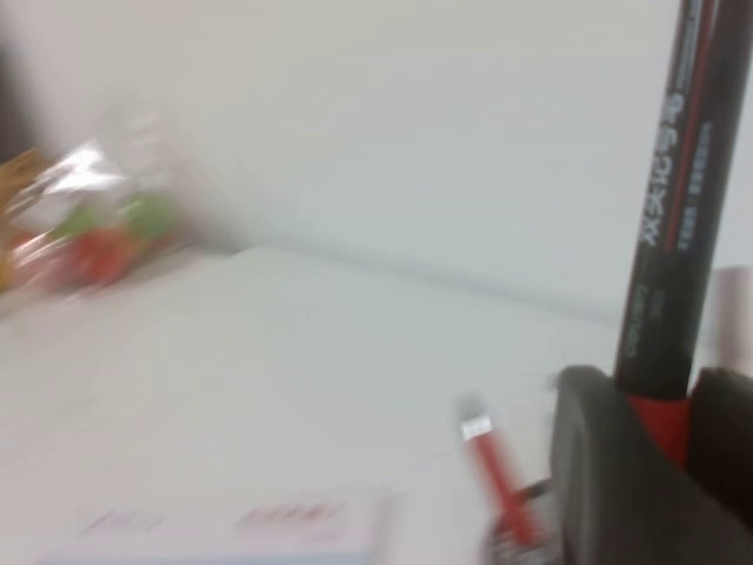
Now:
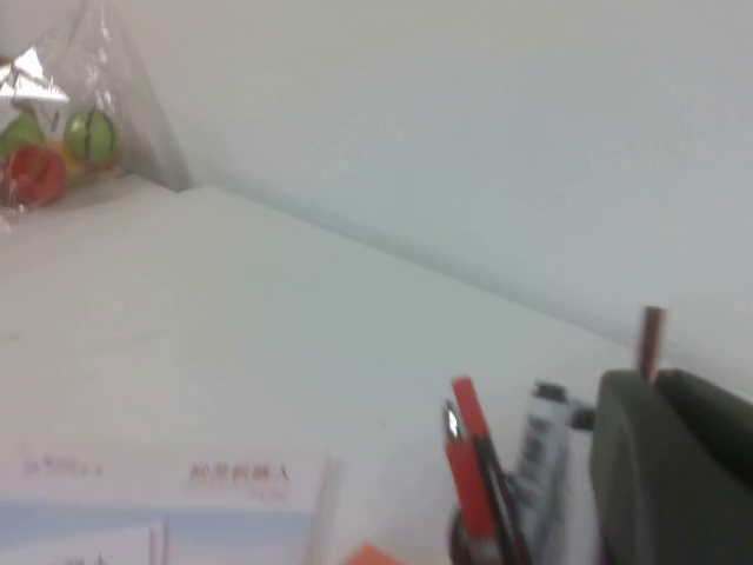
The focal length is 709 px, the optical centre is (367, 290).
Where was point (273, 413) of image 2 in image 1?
[327, 453]
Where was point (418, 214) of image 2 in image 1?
[462, 239]
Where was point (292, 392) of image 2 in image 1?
[346, 430]
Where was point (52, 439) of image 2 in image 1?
[111, 500]
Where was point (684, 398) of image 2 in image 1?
on the gripper
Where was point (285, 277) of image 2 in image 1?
[338, 320]
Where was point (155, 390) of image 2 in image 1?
[211, 442]
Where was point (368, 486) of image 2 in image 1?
[427, 517]
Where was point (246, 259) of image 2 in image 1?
[300, 308]
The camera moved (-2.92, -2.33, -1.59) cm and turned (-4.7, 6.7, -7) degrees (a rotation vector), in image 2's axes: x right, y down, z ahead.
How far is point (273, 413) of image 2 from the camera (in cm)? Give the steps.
In image 1: (327, 453)
Lens distortion: small
Without the rotation = (327, 453) rotated by (4.7, -6.7, 7) degrees = (228, 384)
Disparity in x = 228 - 273 = -45 px
Pixels from centre = 228 - 367 = -139 px
Depth = (focal length * move right - pixels from centre * move ahead) / disparity = (709 * (-2.92) - (-139) * (-1.59)) / (-45) = (-2070.28 - 221.01) / (-45) = -2291.29 / (-45) = 50.9 cm
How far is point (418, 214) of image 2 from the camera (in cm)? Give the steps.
In image 1: (462, 239)
Lens distortion: small
Without the rotation = (462, 239) rotated by (4.7, -6.7, 7) degrees = (388, 188)
Disparity in x = 388 - 418 = -30 px
Pixels from centre = 388 - 367 = 21 px
Depth = (focal length * move right - pixels from centre * move ahead) / disparity = (709 * (-2.92) - 21 * (-1.59)) / (-30) = (-2070.28 - (-33.39)) / (-30) = -2036.89 / (-30) = 67.9 cm
